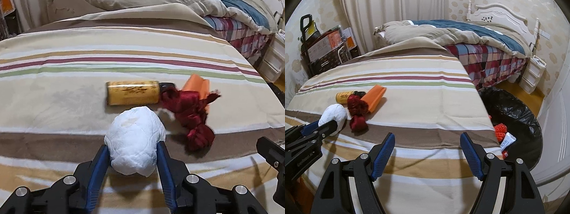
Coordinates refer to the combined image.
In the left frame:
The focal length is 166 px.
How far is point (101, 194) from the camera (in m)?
0.108
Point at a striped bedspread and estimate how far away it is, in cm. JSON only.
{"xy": [21, 93], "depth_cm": 16.9}
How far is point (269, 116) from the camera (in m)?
0.168
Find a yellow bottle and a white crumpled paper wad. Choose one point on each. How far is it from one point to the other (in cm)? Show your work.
Yellow bottle: pixel (131, 96), depth ≈ 15.3 cm
White crumpled paper wad: pixel (135, 142), depth ≈ 10.3 cm
Offset in the image plane ≈ 3.2 cm
Depth offset = 15.3 − 10.3 = 5.0 cm
Total distance = √(offset in the image plane² + depth offset²) = √(3.2² + 5.0²) = 5.9 cm
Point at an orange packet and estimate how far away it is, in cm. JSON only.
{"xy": [197, 86], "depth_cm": 16.5}
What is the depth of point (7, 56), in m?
0.223
